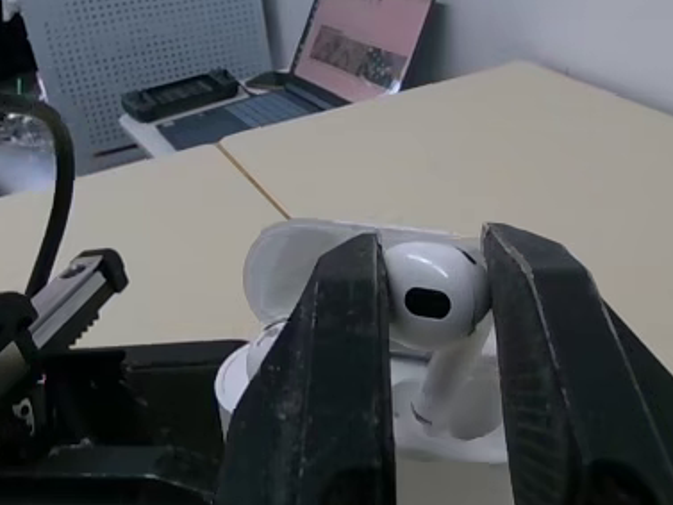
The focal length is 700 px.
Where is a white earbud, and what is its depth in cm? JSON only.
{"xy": [440, 288], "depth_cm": 9.5}
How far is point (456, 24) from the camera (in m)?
0.944
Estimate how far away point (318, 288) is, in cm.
7.8
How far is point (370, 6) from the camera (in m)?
0.945
